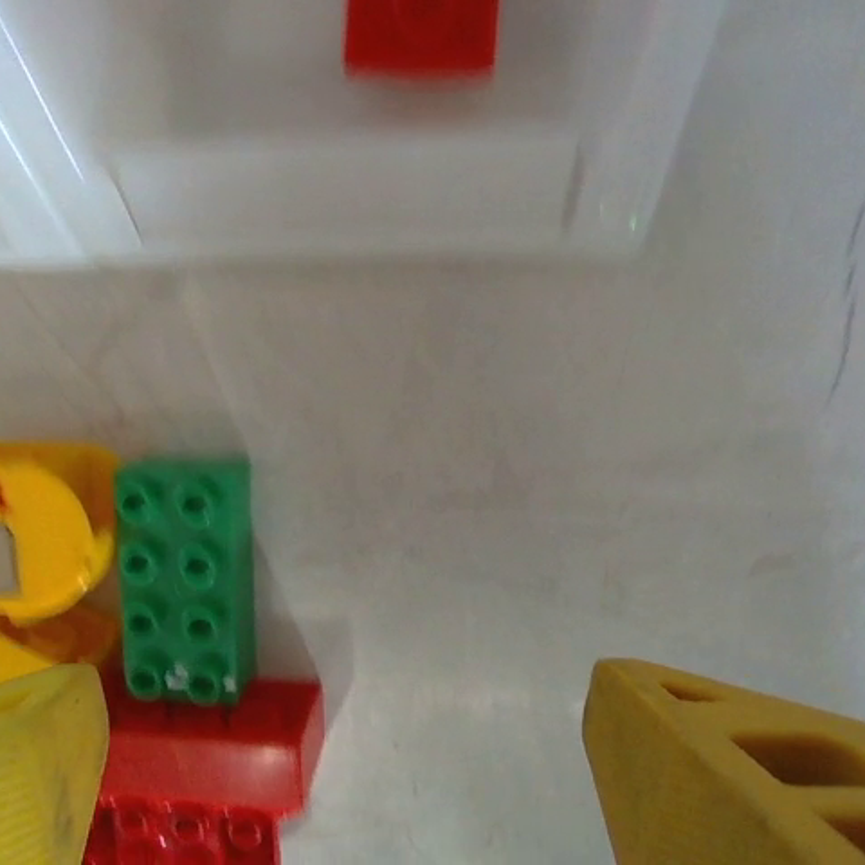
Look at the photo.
From the camera's view, to catch the green brick @ [182, 509] before it topples sideways into the red lego @ [418, 40], put the support on its left or right side?
right
Rotating the image by a full turn, which half holds the green brick @ [182, 509], left or right?
left
